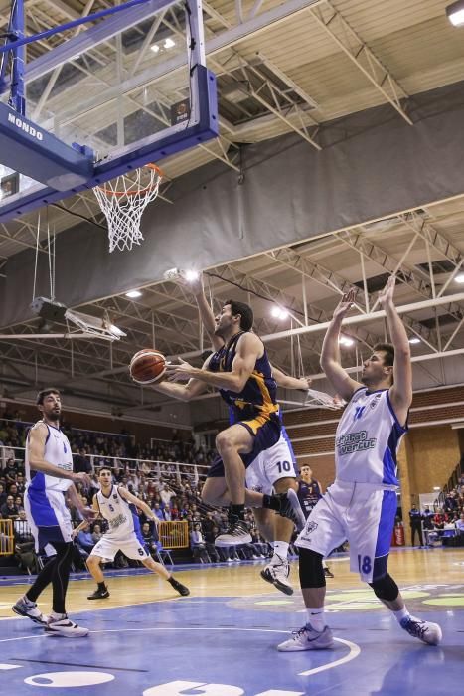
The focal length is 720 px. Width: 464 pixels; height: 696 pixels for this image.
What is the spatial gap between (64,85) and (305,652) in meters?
5.79

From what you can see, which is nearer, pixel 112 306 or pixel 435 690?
pixel 435 690

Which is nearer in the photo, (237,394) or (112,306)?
(237,394)

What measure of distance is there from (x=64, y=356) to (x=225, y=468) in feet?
83.9

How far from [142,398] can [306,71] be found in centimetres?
2198

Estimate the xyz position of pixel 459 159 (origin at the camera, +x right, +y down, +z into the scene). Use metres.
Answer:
(4.31, -3.57, 13.66)

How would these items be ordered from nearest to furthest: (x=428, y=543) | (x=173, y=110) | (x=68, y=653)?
(x=68, y=653), (x=173, y=110), (x=428, y=543)

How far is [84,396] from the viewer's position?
32562 mm

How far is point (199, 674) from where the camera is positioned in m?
3.67

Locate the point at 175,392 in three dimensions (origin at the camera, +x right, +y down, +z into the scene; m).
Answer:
(-0.44, 0.35, 5.67)

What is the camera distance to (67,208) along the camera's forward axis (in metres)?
17.8

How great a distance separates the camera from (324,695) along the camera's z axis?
3084 mm

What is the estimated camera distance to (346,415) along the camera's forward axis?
4758 millimetres

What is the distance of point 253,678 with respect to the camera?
11.6ft

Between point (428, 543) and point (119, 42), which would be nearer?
point (119, 42)

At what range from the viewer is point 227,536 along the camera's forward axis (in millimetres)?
5344

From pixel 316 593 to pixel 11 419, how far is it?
85.8 feet

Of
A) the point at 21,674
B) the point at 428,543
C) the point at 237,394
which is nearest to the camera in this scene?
the point at 21,674

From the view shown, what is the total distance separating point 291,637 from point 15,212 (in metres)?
4.80

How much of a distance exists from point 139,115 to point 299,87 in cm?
876

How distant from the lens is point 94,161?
6938 mm

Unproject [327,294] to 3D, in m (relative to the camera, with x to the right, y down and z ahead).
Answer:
(3.23, -1.80, 24.44)

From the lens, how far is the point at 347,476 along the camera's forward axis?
177 inches
